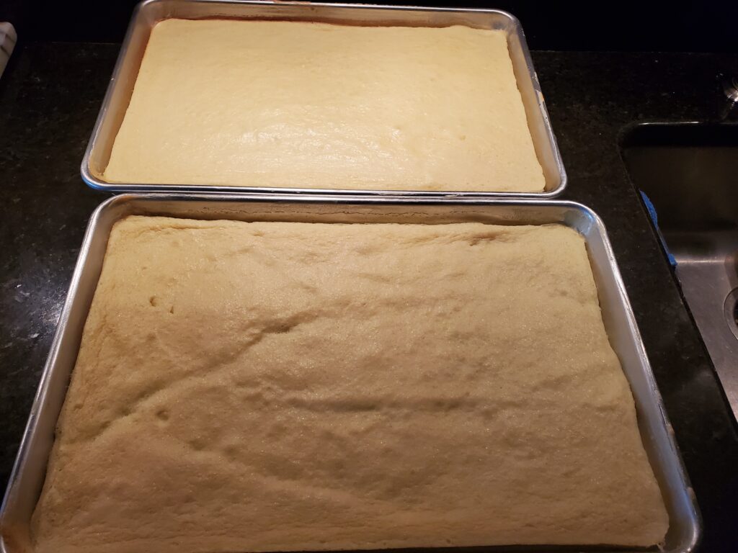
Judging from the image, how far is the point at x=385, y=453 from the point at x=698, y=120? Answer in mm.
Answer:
516
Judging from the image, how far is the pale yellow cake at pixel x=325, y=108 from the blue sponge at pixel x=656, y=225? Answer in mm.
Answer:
356
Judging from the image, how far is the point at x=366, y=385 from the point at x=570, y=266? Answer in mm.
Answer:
221
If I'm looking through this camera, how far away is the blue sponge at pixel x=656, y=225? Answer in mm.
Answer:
647
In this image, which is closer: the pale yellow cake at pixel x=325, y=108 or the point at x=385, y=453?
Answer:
point at x=385, y=453
